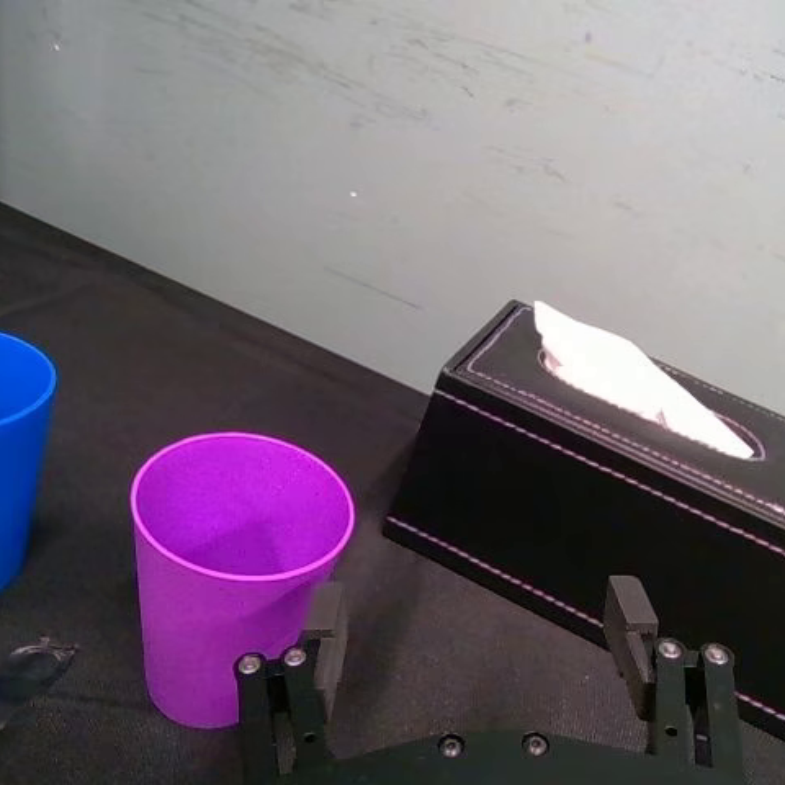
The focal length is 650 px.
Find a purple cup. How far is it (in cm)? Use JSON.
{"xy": [244, 519], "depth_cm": 22.7}
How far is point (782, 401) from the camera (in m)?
0.62
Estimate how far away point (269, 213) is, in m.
0.72
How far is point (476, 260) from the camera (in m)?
0.66
